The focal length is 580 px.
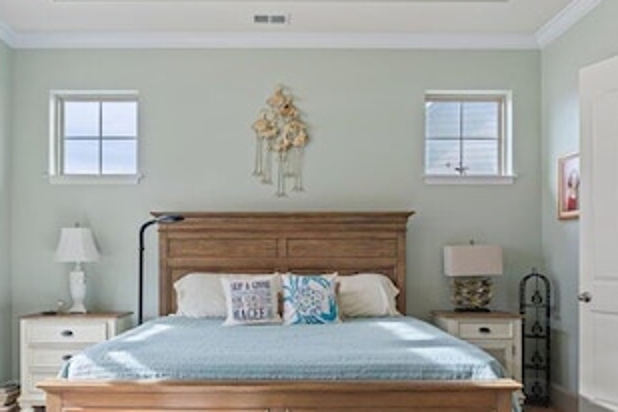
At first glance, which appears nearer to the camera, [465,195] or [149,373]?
[149,373]

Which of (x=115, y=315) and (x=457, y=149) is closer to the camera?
(x=115, y=315)

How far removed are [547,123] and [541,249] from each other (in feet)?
3.42

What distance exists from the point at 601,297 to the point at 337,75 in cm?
263

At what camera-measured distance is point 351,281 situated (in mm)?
4364

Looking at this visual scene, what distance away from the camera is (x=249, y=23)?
4.73m

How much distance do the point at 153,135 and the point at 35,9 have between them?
4.07 feet

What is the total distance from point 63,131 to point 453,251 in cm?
340

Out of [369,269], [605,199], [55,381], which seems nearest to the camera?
[55,381]

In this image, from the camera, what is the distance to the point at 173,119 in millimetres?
4896

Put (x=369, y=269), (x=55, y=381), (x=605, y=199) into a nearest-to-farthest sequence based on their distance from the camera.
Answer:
(x=55, y=381) → (x=605, y=199) → (x=369, y=269)

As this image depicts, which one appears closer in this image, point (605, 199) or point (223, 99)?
point (605, 199)

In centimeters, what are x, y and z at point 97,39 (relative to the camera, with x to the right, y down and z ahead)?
(-176, -136, 489)

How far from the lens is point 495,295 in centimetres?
494

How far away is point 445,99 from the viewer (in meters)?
5.19

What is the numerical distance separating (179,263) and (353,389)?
8.25 ft

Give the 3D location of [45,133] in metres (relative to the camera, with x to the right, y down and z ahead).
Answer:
(-2.21, -0.60, 4.84)

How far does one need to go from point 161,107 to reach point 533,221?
3255 millimetres

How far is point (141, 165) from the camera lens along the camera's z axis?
15.9 ft

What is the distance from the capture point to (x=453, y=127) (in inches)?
204

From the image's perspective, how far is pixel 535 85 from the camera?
516 cm

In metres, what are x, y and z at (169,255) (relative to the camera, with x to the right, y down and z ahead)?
(-1.14, 0.41, 4.67)

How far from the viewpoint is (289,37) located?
496 centimetres
